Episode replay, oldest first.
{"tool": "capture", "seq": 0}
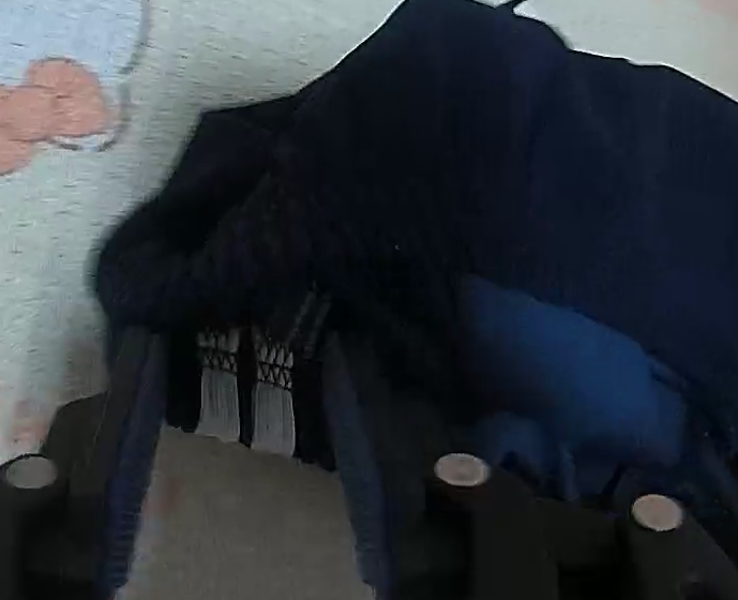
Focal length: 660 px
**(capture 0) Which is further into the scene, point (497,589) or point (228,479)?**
Point (228,479)

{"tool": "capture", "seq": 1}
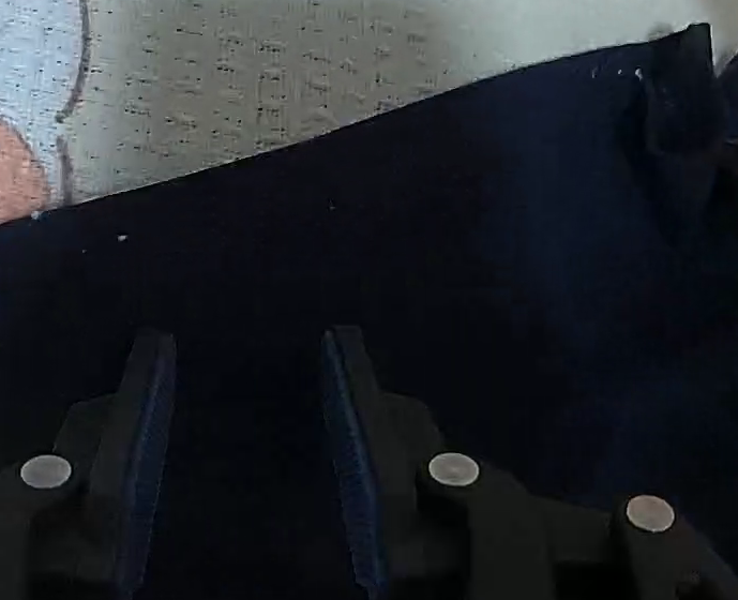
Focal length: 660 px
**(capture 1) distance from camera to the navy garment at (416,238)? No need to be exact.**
15 centimetres

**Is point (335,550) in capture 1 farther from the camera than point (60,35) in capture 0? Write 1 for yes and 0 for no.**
0

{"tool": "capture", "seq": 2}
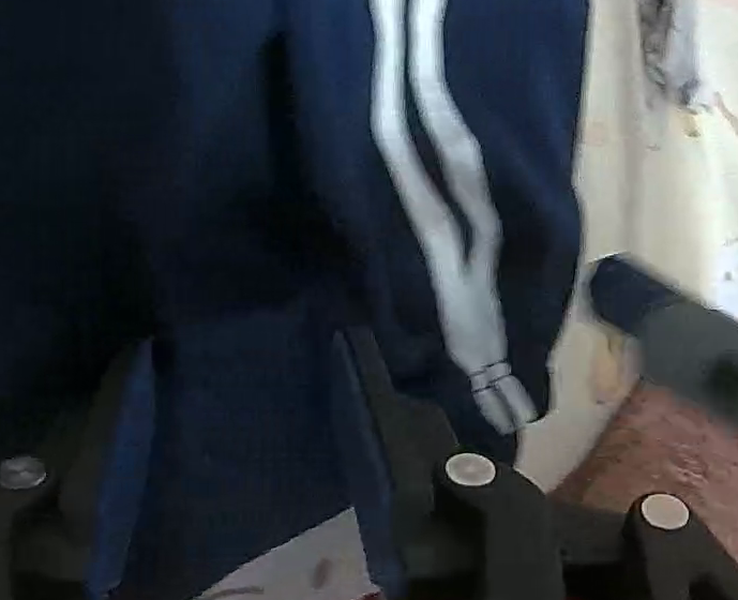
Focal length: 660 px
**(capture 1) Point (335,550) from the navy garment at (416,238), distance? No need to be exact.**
7 centimetres

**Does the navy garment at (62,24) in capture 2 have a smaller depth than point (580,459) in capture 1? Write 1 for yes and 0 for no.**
1

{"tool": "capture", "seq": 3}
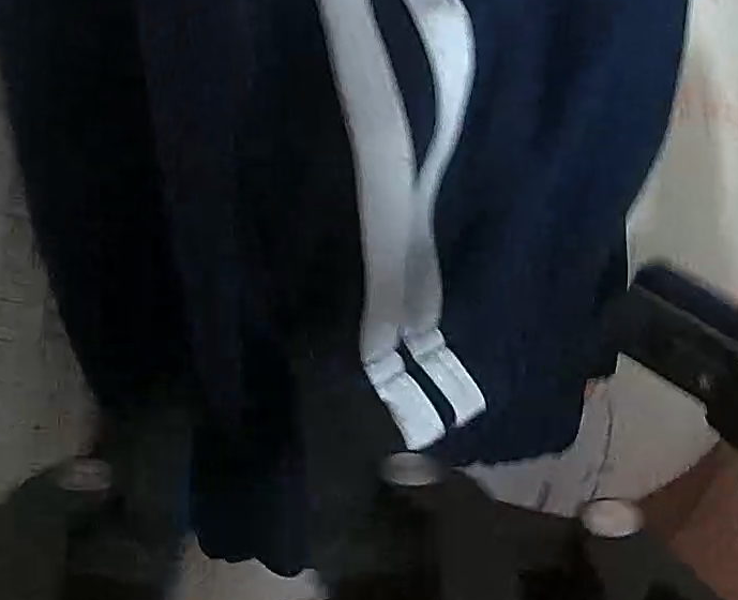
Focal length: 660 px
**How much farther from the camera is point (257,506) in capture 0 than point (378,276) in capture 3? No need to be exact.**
4 centimetres

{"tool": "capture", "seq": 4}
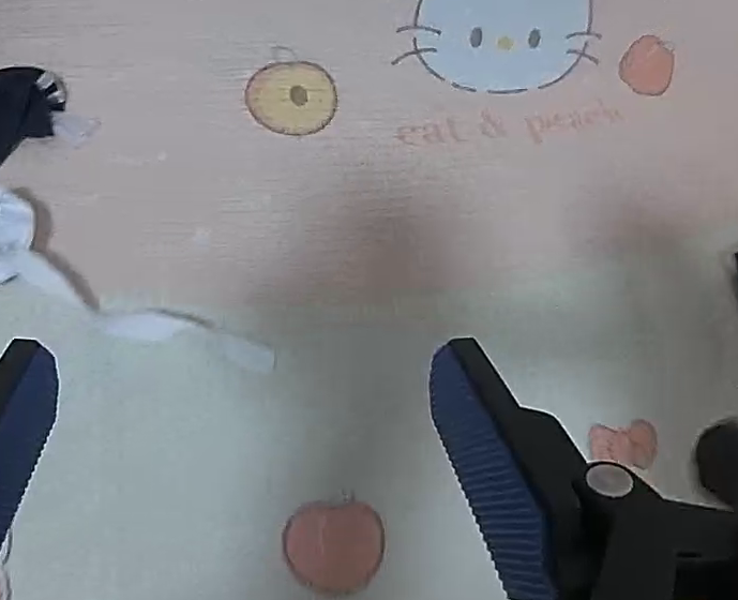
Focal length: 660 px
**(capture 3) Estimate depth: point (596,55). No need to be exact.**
16 centimetres

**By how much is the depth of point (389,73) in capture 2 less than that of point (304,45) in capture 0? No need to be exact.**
3 centimetres

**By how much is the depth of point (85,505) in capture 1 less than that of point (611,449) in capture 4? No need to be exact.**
33 centimetres

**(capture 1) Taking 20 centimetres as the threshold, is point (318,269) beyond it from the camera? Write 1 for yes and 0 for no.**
0

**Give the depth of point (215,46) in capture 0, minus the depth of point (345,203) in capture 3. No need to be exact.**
7 centimetres

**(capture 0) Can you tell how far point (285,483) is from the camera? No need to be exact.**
17 centimetres

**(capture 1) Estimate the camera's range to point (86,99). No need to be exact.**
12 centimetres

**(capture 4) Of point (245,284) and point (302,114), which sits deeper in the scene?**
Point (302,114)

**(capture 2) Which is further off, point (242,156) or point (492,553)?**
Point (242,156)

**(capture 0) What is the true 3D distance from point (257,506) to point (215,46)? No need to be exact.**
13 centimetres

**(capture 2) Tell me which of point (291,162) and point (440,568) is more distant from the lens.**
Point (291,162)

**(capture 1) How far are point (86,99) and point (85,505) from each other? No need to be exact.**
9 centimetres

